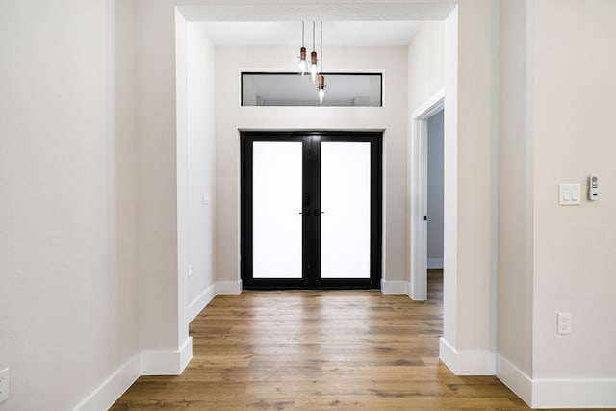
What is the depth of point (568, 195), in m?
1.91
